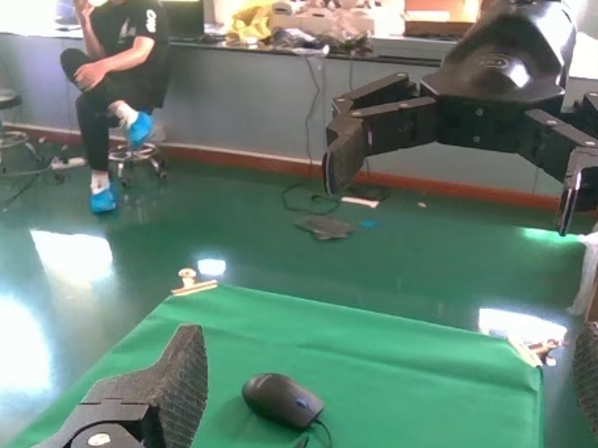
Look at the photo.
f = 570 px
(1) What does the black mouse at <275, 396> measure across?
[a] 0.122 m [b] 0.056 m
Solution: [b]
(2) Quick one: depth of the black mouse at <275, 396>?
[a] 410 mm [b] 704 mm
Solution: [b]
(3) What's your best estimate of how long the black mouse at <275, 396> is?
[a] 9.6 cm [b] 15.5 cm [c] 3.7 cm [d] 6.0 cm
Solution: [a]
